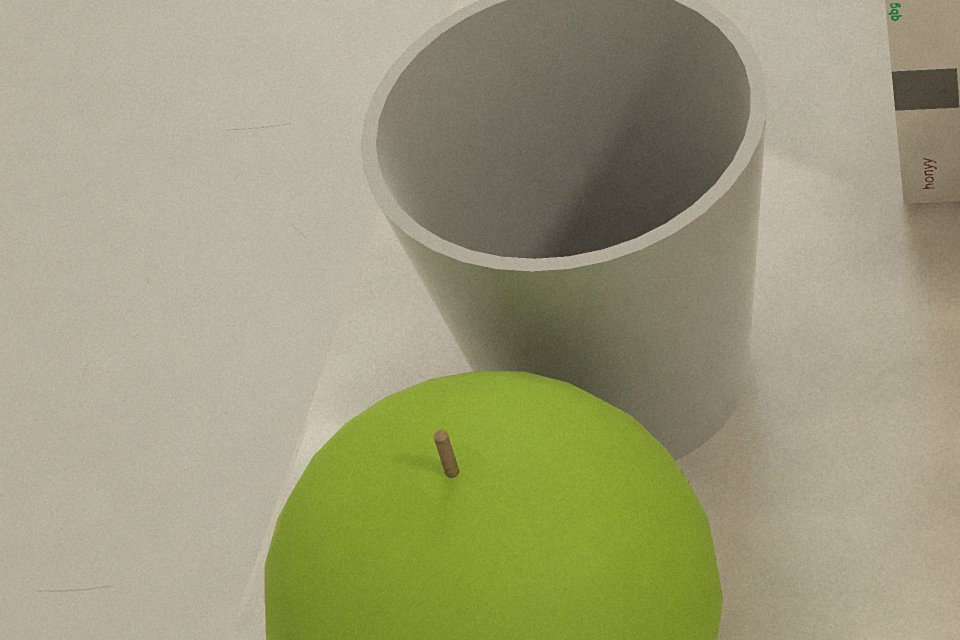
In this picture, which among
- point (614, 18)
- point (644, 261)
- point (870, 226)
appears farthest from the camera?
point (870, 226)

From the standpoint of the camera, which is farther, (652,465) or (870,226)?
(870,226)

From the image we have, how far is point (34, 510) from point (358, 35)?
0.434 metres

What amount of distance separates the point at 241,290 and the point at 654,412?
1.207 m

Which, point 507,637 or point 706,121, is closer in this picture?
point 507,637

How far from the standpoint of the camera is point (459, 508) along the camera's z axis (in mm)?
441

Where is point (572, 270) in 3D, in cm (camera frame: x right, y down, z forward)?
(1.7, -0.9, 47.0)

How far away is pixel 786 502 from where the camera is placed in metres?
0.522

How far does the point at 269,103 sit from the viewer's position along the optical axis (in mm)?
1817

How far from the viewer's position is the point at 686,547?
453 mm

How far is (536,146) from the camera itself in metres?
0.541

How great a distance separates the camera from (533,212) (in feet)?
1.804

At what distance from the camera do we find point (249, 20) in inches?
73.91

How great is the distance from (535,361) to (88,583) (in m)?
1.113

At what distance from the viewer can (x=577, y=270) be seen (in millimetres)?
470

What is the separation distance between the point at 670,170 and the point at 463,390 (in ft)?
0.322

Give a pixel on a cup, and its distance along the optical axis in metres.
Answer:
[581,175], 0.547 metres

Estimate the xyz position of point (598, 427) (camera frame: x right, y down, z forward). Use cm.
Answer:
(2.1, 1.9, 45.6)
